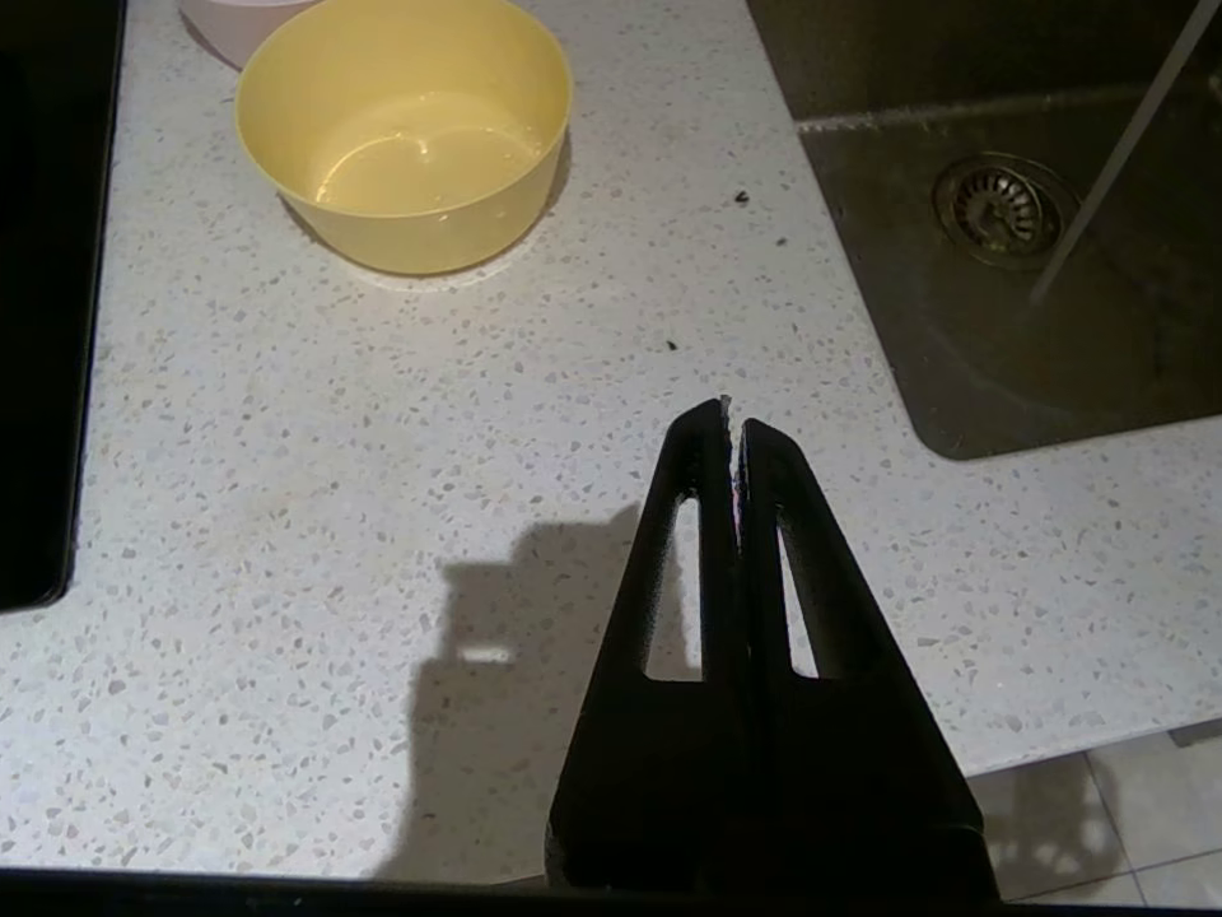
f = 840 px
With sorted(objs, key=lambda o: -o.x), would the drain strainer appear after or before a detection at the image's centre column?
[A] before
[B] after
[A] before

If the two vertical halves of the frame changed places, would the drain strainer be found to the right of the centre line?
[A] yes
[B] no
[B] no

